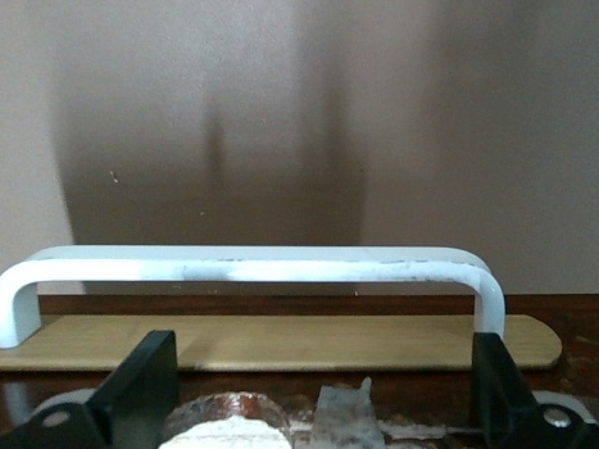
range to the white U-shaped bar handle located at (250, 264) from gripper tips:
0.037 m.
